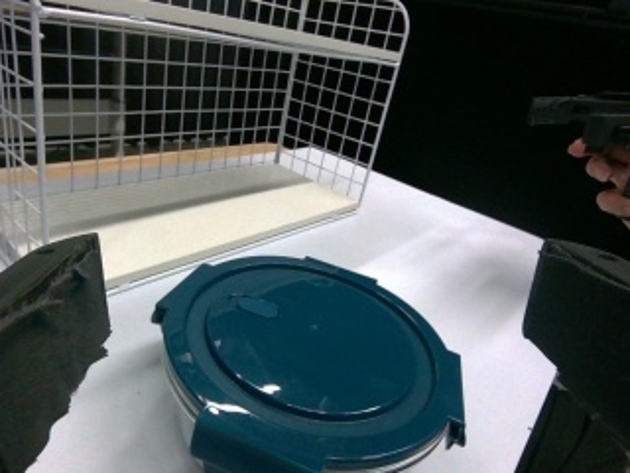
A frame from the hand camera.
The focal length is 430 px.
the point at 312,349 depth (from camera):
20.7 centimetres
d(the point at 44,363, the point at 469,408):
29.2 centimetres
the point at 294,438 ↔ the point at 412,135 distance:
83.7 centimetres
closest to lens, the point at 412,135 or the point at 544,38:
the point at 544,38
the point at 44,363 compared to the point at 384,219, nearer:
the point at 44,363
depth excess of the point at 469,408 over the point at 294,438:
13.6 centimetres
